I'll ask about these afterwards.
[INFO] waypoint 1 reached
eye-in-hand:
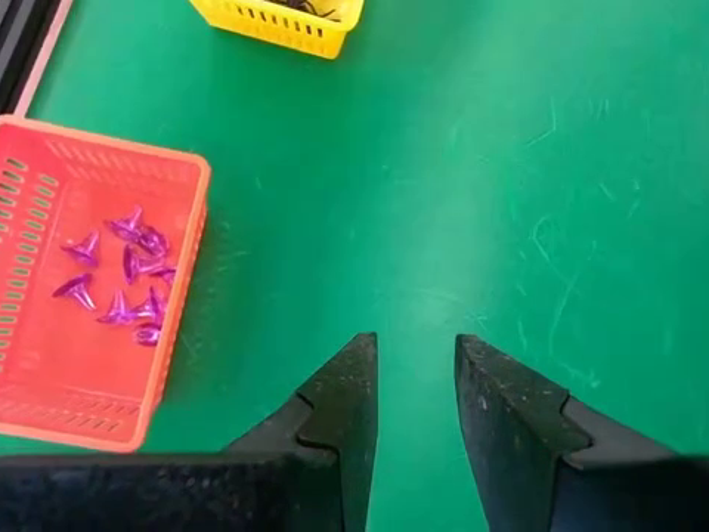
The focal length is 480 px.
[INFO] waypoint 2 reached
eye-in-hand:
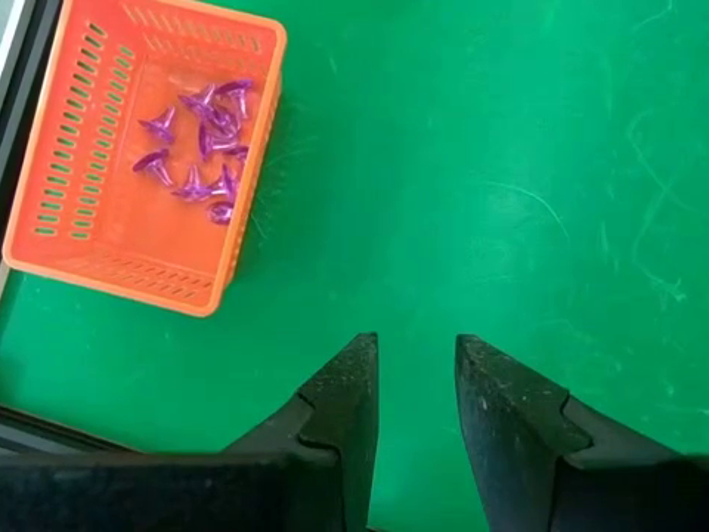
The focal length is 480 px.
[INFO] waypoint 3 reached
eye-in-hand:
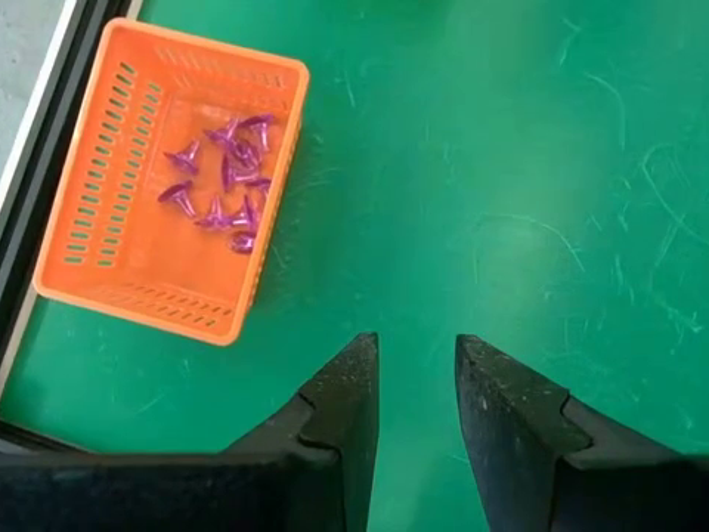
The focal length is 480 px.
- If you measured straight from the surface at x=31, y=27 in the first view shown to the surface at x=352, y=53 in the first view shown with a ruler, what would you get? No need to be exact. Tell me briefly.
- It's about 21 cm.
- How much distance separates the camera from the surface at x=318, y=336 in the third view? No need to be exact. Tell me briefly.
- Roughly 30 cm.
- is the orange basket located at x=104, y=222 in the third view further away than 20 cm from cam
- yes
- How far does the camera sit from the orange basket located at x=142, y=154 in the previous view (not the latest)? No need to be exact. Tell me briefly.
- Depth: 30 cm.
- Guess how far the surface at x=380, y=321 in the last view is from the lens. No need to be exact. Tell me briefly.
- It's about 30 cm away.
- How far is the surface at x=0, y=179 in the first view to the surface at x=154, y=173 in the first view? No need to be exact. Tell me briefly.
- I'd say 8 cm.
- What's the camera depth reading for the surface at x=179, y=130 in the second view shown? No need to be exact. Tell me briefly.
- Looks like 30 cm.
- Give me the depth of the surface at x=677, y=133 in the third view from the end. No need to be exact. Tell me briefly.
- The depth is 34 cm.
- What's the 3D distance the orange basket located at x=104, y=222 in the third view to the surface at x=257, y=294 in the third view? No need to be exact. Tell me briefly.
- ~10 cm
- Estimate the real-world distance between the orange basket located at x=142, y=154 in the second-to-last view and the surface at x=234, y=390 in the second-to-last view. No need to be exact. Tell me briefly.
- I'd say 16 cm.
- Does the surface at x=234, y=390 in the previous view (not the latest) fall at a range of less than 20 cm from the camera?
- no
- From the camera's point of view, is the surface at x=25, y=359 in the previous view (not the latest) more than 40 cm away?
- no
